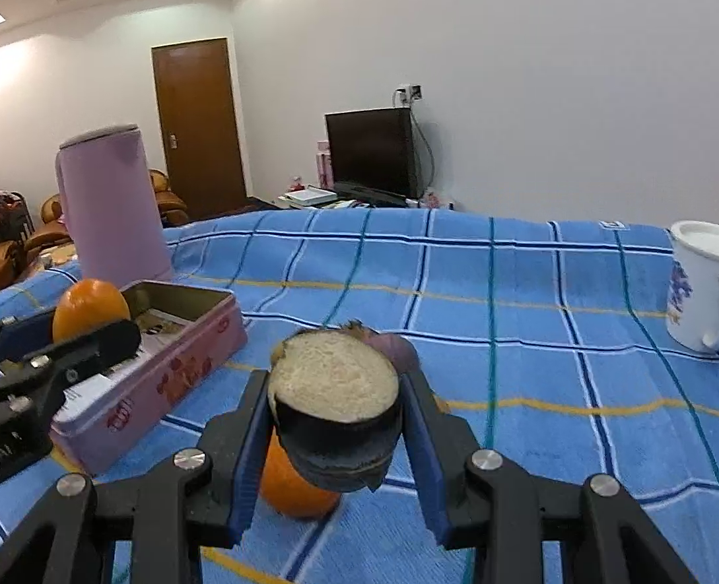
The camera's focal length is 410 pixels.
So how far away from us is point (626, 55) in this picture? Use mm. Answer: 913
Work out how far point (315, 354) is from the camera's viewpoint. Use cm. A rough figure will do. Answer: 11
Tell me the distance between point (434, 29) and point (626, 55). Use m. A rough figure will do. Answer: 0.94
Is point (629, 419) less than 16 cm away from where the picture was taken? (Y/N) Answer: N.
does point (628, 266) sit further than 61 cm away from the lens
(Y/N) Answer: N.
